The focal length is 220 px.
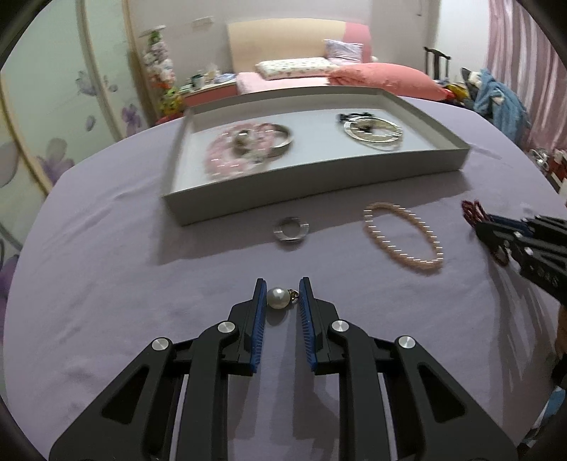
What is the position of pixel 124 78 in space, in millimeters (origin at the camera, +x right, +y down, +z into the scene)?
(-1226, -1169, 1035)

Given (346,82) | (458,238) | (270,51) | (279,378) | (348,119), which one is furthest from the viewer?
(270,51)

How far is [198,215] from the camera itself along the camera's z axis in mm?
158

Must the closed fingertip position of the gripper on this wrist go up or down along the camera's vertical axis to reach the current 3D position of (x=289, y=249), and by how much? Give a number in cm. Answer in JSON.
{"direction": "up", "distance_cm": 2.2}

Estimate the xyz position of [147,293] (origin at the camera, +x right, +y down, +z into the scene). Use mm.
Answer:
(-95, 44, 127)

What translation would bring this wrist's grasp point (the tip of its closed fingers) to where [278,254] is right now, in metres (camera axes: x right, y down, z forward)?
(-0.003, -0.019, 0.013)

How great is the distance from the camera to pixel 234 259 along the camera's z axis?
142mm

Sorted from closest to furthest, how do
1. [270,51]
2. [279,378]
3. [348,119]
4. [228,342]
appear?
[228,342] → [279,378] → [348,119] → [270,51]

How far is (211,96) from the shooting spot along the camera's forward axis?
1516mm

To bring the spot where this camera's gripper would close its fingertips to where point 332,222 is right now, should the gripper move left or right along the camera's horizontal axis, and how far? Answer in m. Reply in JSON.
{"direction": "right", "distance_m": 0.037}

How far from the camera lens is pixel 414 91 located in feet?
3.089

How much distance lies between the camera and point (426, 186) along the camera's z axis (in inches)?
7.09

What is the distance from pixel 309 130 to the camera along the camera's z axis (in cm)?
24.6

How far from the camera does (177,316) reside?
117 millimetres

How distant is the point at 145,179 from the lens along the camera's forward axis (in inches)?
8.31

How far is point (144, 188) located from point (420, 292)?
0.267 metres

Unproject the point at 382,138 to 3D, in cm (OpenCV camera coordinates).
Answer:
(11.7, -10.7, 22.1)

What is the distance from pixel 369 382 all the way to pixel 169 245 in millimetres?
156

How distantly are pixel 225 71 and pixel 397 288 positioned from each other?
2.229m

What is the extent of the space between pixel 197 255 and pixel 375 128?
0.259 meters

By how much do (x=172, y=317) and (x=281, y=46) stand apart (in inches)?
88.10

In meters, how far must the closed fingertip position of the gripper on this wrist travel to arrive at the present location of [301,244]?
0.033

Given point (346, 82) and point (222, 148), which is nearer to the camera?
point (222, 148)

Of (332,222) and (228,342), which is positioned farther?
(332,222)

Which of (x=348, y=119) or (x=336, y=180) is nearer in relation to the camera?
(x=336, y=180)

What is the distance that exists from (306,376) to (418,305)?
3.16 inches

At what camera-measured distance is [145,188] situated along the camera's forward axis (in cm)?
19.9
